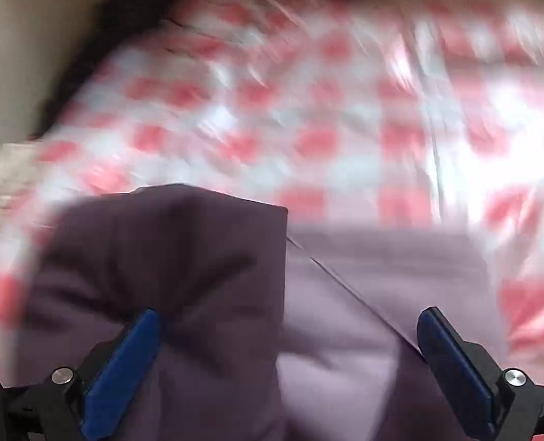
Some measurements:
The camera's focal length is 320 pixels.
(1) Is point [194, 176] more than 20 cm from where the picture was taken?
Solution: yes
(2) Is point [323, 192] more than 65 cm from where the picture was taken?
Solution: no
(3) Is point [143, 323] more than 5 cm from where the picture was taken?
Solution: yes
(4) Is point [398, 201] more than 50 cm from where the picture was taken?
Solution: no
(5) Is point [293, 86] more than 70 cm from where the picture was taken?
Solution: no
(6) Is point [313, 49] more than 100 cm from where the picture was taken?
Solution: no
